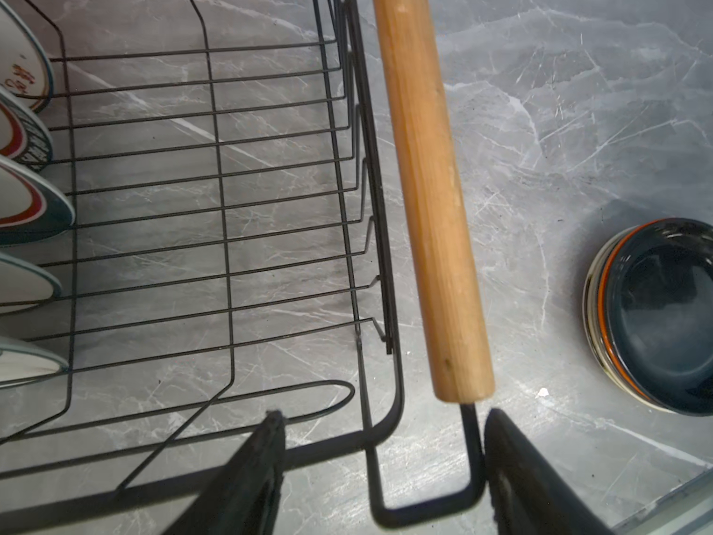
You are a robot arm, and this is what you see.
Query: After exchanging the two side halves of this picture, would the right half contain the part of the white plate seen at (24, 66)?
Result: Yes.
Query: If a hook dragged the black plate seen at (688, 304) horizontally until it reached the nearer side edge of the picture, would it move left or right?
Result: Right.
Query: Which way, left or right, is the wrong direction to pan the camera to centre the black plate seen at (688, 304)?
Result: Left.
